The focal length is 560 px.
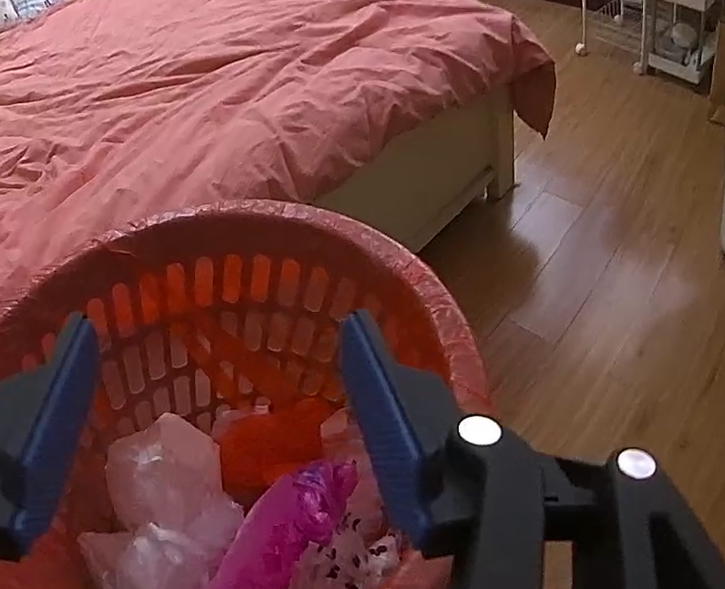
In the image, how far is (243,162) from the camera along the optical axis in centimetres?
74.3

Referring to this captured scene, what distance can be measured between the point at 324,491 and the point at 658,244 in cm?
112.3

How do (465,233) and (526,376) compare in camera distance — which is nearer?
(526,376)

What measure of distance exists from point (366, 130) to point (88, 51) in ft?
3.161

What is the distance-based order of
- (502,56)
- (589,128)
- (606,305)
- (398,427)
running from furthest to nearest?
(589,128) → (606,305) → (502,56) → (398,427)

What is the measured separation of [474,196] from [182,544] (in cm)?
112.2

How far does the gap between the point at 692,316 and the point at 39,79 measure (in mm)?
1674

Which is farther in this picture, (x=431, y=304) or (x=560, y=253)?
(x=560, y=253)

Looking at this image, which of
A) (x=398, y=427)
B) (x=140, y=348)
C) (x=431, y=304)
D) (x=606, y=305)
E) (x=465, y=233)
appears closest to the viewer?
(x=398, y=427)

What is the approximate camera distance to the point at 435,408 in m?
0.095

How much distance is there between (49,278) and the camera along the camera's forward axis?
0.293 meters

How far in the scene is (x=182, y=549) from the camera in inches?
11.15

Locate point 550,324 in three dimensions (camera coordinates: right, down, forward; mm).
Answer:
(380, 70, 1087)

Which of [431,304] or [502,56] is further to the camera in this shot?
[502,56]

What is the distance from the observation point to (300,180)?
0.767 metres

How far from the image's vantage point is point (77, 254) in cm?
30.0

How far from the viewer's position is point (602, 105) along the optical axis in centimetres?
152.6

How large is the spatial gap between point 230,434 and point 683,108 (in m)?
1.636

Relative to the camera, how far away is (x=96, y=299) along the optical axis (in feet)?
1.046

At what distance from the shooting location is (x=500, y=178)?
129.6 centimetres

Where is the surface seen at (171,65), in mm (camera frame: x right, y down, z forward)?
(-389, -478, 1053)

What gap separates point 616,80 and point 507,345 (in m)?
1.072

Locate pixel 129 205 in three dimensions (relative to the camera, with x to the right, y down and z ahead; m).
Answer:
(-0.312, -0.117, 0.704)
